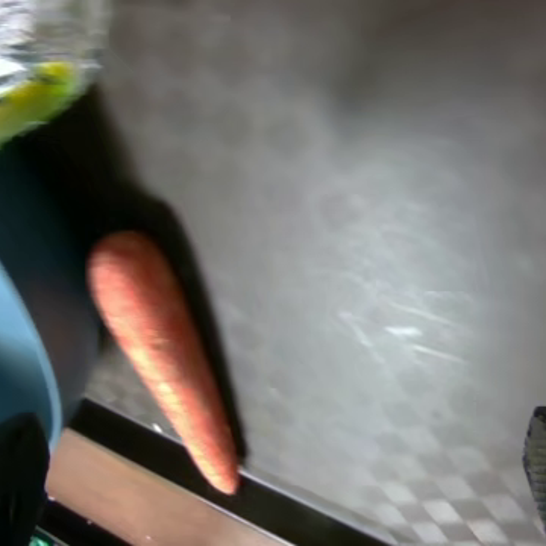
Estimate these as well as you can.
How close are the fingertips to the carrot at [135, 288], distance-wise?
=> 9.0cm.
